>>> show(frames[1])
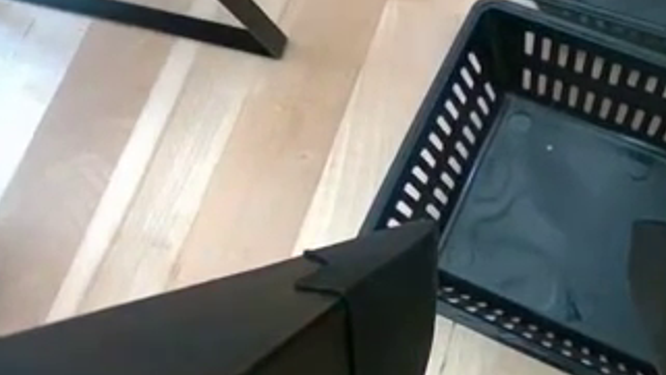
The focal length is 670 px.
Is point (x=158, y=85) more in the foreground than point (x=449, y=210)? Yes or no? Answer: no
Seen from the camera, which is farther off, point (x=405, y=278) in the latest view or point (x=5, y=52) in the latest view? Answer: point (x=5, y=52) in the latest view
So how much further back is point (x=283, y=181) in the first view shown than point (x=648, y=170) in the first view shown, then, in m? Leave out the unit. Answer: 0.04
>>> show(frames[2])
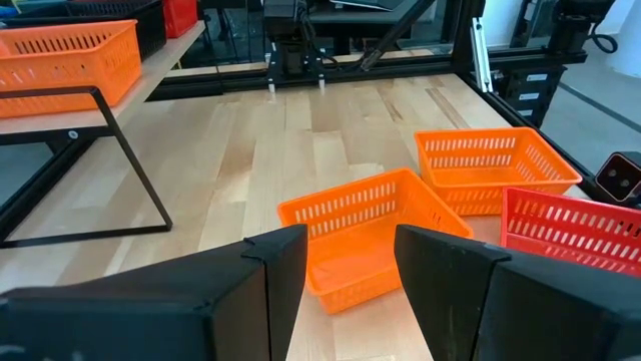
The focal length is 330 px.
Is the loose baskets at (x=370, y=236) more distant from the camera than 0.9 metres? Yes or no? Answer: no
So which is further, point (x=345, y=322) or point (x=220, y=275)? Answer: point (x=345, y=322)
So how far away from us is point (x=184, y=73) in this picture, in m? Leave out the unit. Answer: 0.78
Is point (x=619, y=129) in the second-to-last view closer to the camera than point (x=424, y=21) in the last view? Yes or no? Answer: yes
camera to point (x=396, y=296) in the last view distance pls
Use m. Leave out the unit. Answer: 0.31
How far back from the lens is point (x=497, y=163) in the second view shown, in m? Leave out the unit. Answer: 0.45
